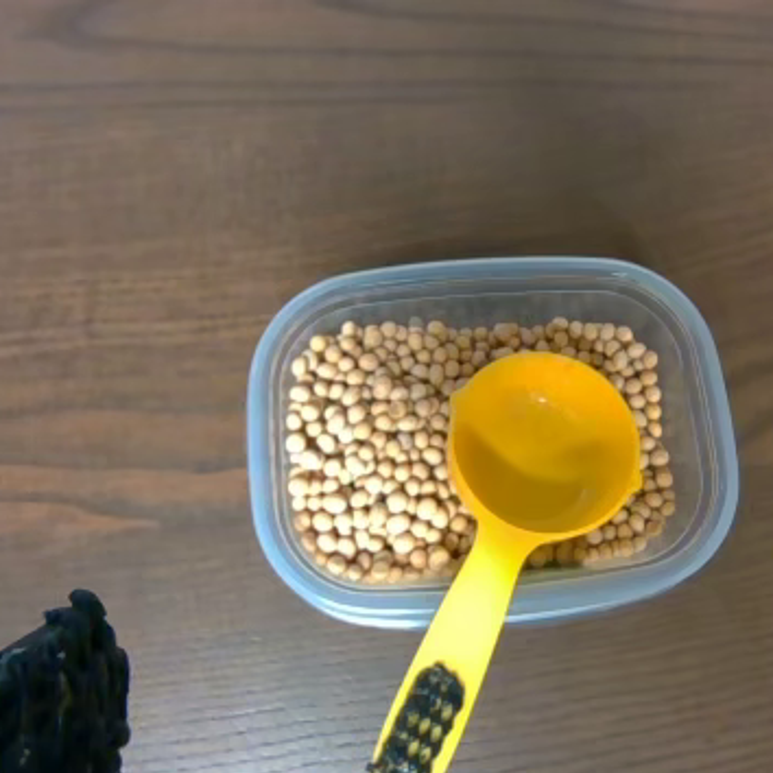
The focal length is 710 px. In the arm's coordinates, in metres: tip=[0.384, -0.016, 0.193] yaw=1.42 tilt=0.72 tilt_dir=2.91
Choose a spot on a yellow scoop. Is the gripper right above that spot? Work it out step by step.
Yellow scoop: at (540, 439)
Spot straight below the gripper: (421, 621)
Error right in the picture ≈ 0.040 m
Error up in the picture ≈ 0.060 m
Picture right, in the arm's axes = (cos(yaw), sin(yaw)) = (cos(1.42), sin(1.42)) = (0.150, 0.989)
Picture up, in the arm's axes = (-sin(yaw), cos(yaw)) = (-0.989, 0.150)
Move = error right × picture right + error up × picture up = 0.040 × (0.150, 0.989) + 0.060 × (-0.989, 0.150) = (-0.053, 0.049) m
Goal = tip + move = (0.384, -0.016) + (-0.053, 0.049) = (0.331, 0.033) m
Distance to move = √((-0.053)² + 0.049²) = 0.072 m
Lined up (within 0.02 m)? 0.072 ≥ 0.02, so no
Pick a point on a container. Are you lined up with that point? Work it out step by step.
Container: at (527, 291)
Spot straight below the gripper: (421, 621)
Error right in the picture ≈ 0.036 m
Error up in the picture ≈ 0.114 m
Picture right, in the arm's axes = (cos(yaw), sin(yaw)) = (cos(1.42), sin(1.42)) = (0.150, 0.989)
Picture up, in the arm's axes = (-sin(yaw), cos(yaw)) = (-0.989, 0.150)
Move = error right × picture right + error up × picture up = 0.036 × (0.150, 0.989) + 0.114 × (-0.989, 0.150) = (-0.107, 0.053) m
Goal = tip + move = (0.384, -0.016) + (-0.107, 0.053) = (0.277, 0.037) m
Distance to move = √((-0.107)² + 0.053²) = 0.119 m
Lined up (within 0.02 m)? 0.119 ≥ 0.02, so no
